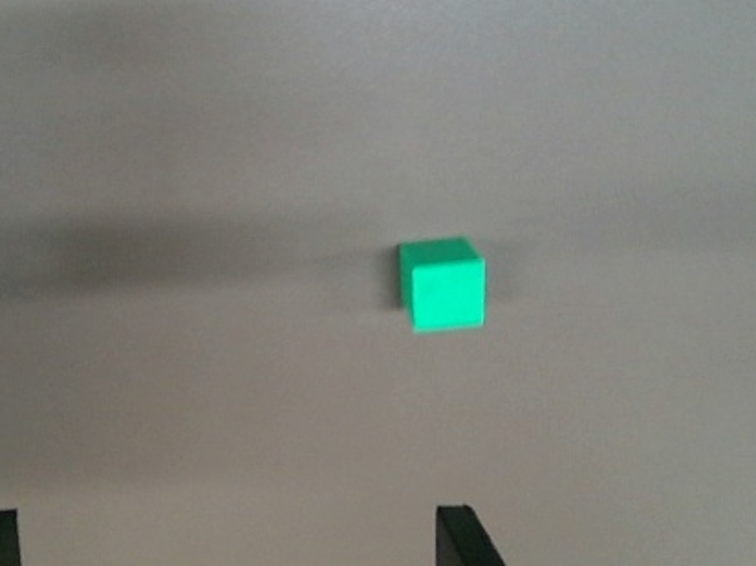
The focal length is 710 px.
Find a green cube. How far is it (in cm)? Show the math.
Pixel: (440, 286)
Edge pixels: (439, 238), (447, 330)
Size in the image = √((447 - 439)² + (330 - 238)²) = 92 px
Real size ≈ 4.8 cm
Distance = focal length · real size / size in the image = 710 · 4.8 / 92 = 37.0 cm
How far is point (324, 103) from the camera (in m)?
0.343
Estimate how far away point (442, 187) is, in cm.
36.1
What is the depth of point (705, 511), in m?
0.448
